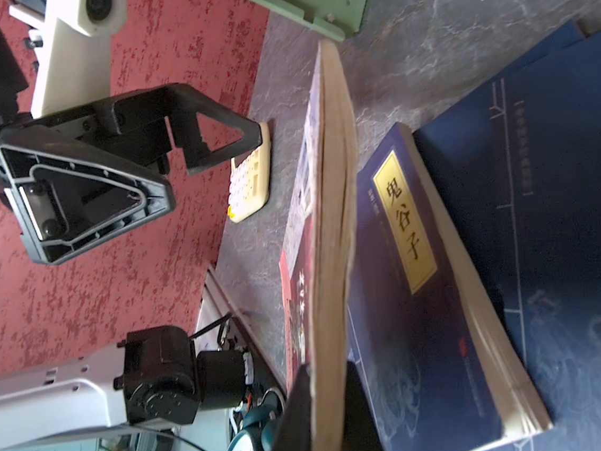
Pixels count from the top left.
### Camera-to-spot at (x=154, y=28) range? Answer in m.
Around 0.622 m

### The spot at (x=68, y=77) is how far from the camera? Answer in m.
Around 0.213 m

### Can you tell me which is farther away, the spot at (x=394, y=353) or the spot at (x=569, y=278)?
The spot at (x=394, y=353)

### For this photo, is the spot at (x=128, y=410) or the spot at (x=258, y=21) closer to the camera?
The spot at (x=128, y=410)

